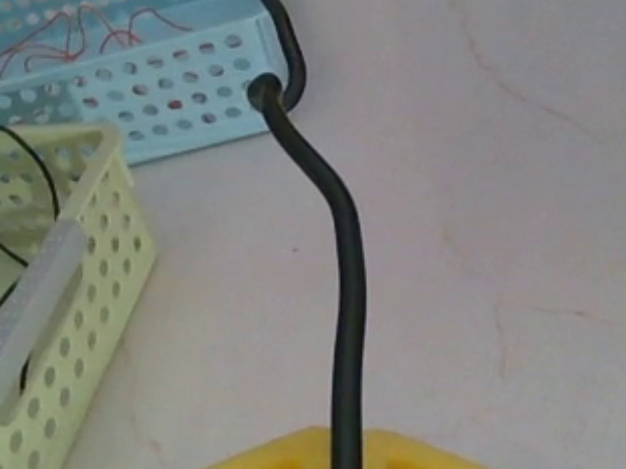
The z-distance from the camera to the green basket near x=73, y=300 is 0.34 m.
The z-distance from the camera to the blue basket near x=174, y=79 is 0.44 m.
The z-distance from the camera to point x=300, y=361 is 0.36 m.
The z-distance from the camera to point x=15, y=53 is 0.61 m.
The z-distance from the camera to point x=439, y=284 is 0.37 m.
The z-distance from the camera to point x=93, y=379 is 0.36 m.
